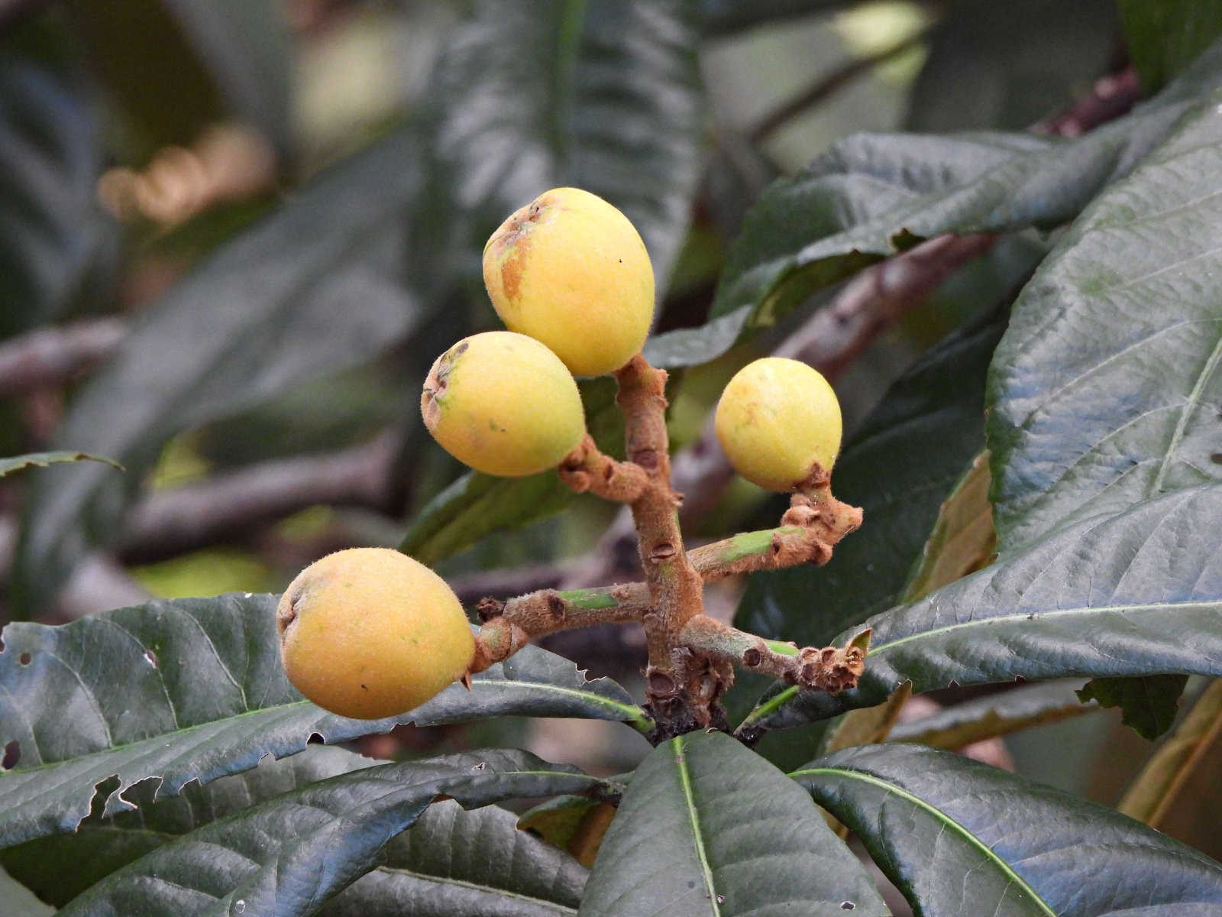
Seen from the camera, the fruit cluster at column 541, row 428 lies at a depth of 36 centimeters.
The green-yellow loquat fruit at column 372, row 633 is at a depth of 36 centimeters.
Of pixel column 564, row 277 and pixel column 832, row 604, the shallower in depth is pixel column 564, row 277.
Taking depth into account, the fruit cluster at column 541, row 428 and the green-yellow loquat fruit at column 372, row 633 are 5 centimeters apart.
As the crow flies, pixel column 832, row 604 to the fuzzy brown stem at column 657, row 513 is 13 centimeters.
